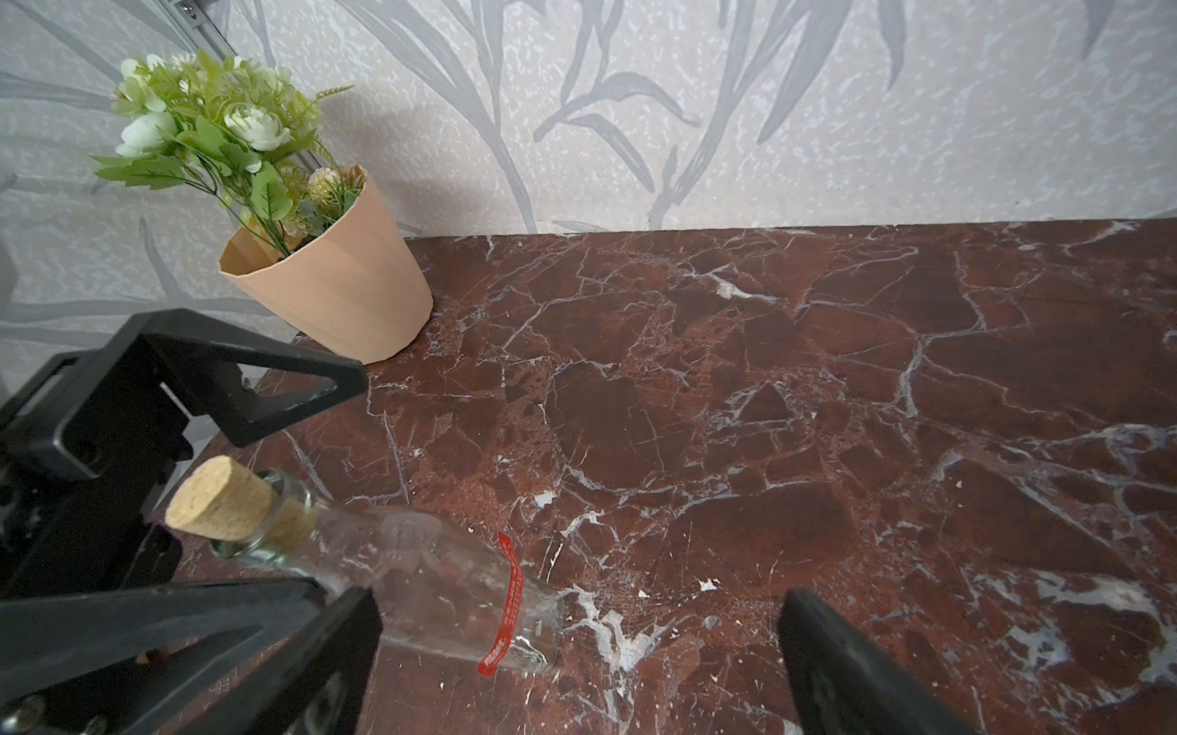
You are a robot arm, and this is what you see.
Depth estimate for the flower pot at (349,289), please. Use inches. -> Looks like 19.2 in.
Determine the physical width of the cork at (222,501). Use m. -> Around 0.027 m, I'd say.
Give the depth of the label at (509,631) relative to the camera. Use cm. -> About 22.1 cm.
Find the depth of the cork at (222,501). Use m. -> 0.127 m or so.
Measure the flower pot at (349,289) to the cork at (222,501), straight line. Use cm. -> It's about 41.3 cm.
